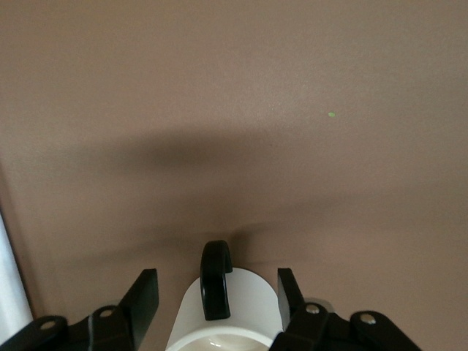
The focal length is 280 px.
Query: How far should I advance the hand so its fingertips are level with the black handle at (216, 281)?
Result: 1.3 cm
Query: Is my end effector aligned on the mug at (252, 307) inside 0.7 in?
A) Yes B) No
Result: B) No
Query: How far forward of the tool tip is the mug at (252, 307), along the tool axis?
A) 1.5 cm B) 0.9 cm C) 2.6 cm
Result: C) 2.6 cm
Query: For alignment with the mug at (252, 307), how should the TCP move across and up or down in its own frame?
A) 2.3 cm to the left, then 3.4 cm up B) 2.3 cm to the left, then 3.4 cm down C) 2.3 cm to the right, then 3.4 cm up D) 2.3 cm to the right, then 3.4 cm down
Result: D) 2.3 cm to the right, then 3.4 cm down
